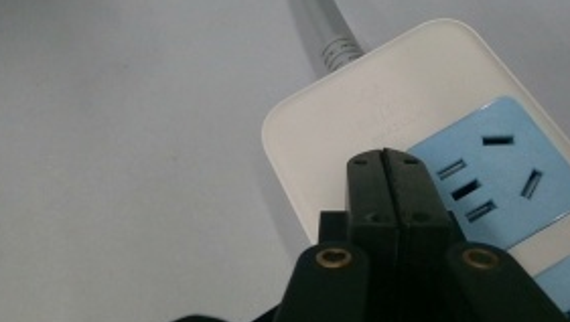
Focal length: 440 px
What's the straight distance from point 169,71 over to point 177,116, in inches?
0.9 in
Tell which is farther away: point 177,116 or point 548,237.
point 177,116
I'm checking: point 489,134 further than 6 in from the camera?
nope
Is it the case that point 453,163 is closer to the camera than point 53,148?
yep
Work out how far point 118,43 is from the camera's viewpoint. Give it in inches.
7.8 in
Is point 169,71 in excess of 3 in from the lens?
yep
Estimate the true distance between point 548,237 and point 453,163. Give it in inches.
1.1 in
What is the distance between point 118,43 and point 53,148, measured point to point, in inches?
2.0 in
